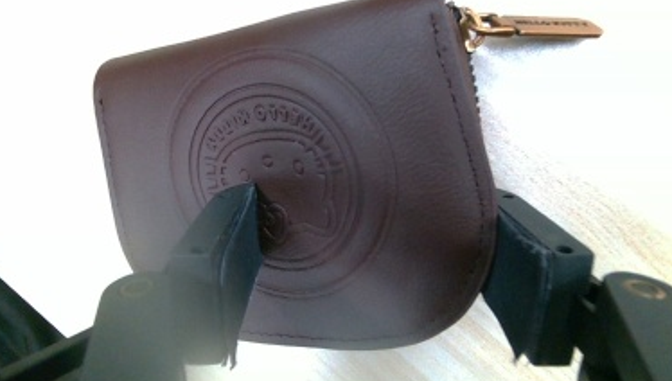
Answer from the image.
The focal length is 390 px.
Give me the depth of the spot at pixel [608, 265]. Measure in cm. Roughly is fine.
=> 11 cm.
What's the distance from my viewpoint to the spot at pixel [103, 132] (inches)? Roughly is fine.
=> 4 in.
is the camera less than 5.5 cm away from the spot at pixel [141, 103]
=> No.
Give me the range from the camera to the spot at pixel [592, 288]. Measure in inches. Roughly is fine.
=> 3 in.
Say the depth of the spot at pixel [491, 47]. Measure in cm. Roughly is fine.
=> 11 cm.
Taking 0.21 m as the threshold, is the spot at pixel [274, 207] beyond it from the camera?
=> No.
